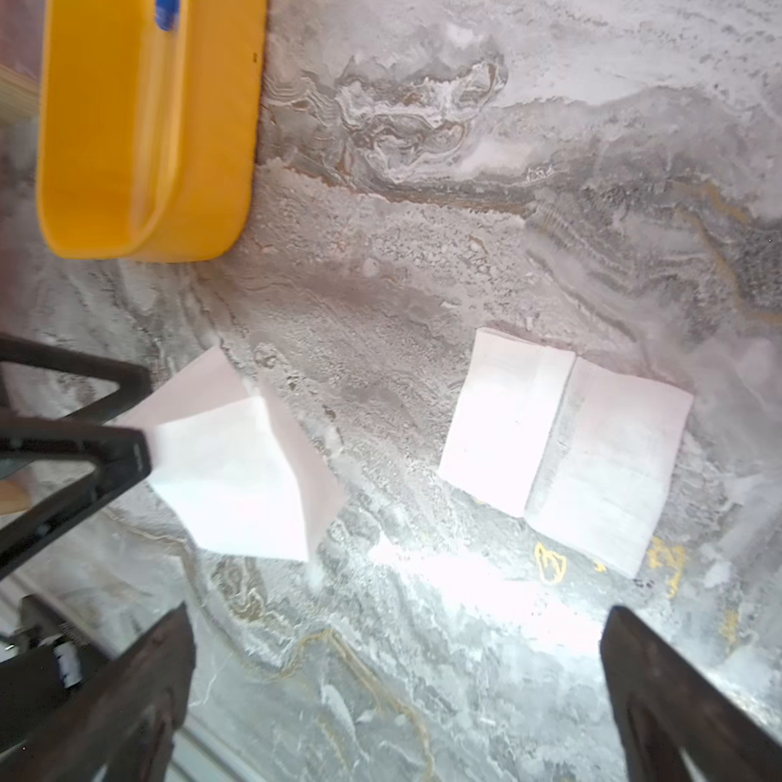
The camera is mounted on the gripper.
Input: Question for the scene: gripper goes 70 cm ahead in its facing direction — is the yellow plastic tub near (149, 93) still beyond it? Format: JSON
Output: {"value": false}
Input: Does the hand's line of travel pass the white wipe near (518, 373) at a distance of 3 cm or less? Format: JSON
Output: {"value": false}
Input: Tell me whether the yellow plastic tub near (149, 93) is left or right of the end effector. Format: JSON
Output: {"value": "left"}
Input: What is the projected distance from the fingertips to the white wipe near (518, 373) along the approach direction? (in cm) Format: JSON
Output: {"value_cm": 12.3}
